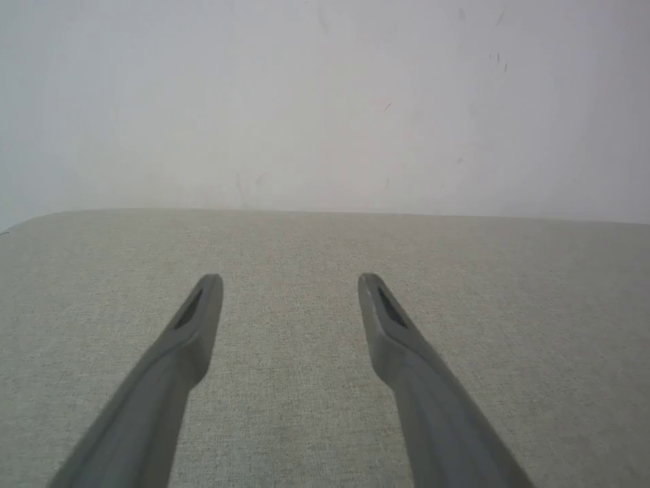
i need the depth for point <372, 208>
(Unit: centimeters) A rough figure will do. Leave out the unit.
63
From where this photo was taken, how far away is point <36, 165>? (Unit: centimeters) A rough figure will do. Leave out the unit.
49
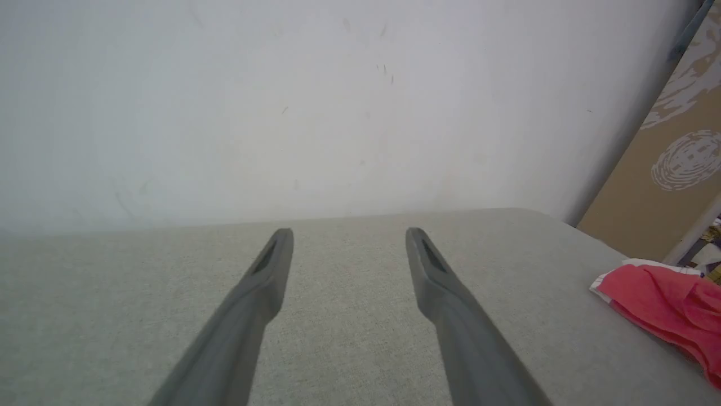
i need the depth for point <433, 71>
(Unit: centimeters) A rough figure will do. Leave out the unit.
50
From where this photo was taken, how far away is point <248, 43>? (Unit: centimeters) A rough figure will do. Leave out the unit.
37
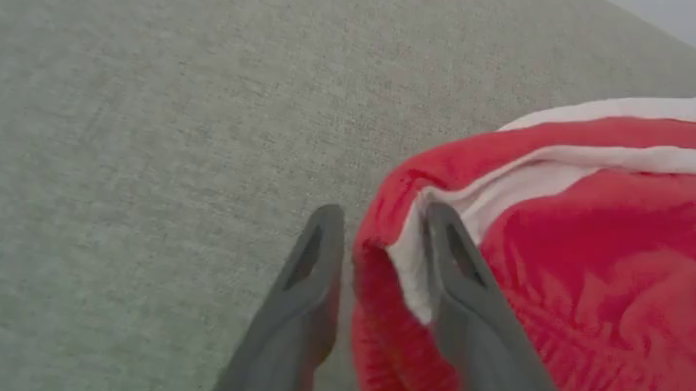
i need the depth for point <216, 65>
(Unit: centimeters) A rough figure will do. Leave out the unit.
15
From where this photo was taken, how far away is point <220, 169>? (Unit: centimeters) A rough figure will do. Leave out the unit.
13
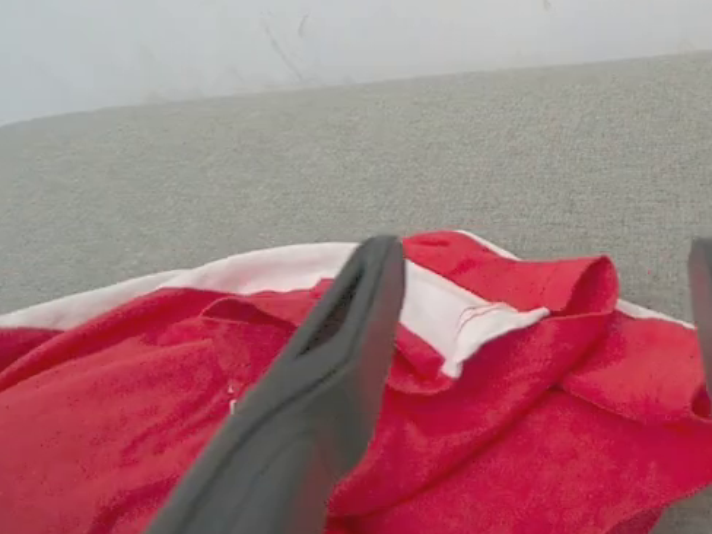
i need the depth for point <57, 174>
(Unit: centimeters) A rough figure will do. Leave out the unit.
52
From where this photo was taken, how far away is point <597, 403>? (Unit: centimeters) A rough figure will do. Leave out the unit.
21
